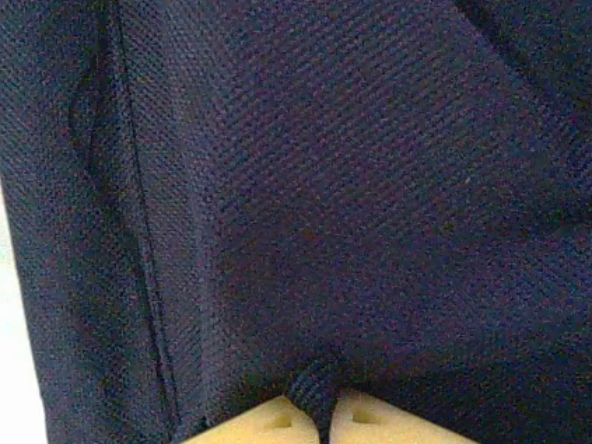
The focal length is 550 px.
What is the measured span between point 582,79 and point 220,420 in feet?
0.285

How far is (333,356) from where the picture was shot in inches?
3.51

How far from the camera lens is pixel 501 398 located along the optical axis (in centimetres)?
9.8

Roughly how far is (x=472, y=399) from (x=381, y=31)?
65mm

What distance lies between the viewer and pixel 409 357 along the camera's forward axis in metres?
0.090

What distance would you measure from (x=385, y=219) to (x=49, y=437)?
0.335 feet

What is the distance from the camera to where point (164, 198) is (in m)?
0.115

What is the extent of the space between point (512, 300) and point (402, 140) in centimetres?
3.2

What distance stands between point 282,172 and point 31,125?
0.063 m

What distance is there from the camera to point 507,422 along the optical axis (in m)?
0.099

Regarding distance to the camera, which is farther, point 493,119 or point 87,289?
point 87,289

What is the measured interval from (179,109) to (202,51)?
11 mm

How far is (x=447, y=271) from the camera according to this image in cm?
8.9

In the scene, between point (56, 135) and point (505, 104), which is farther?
point (56, 135)

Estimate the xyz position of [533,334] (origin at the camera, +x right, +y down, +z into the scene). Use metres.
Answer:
(0.039, 0.018, 0.088)

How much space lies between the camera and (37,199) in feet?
0.384

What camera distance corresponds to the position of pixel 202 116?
86 millimetres

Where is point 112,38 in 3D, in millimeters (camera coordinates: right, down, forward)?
(-38, -38, 113)

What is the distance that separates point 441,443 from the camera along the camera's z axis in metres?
0.071

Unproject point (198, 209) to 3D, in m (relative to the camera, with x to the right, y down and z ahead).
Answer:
(-0.016, -0.002, 0.087)

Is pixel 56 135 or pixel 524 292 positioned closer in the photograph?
pixel 524 292
